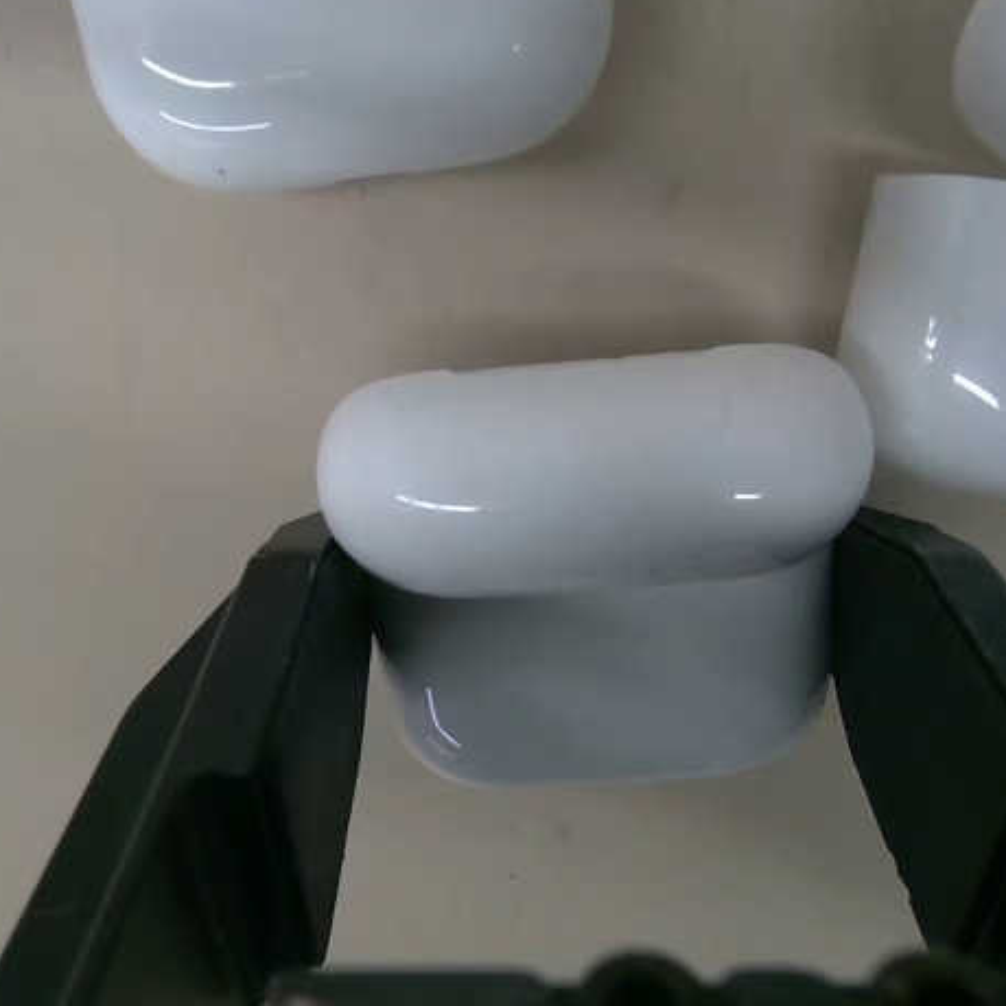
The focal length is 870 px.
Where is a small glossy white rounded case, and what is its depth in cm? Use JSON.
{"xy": [243, 71], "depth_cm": 6.5}
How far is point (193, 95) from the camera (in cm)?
6.6
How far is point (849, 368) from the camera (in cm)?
8.0
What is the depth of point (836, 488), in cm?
7.6
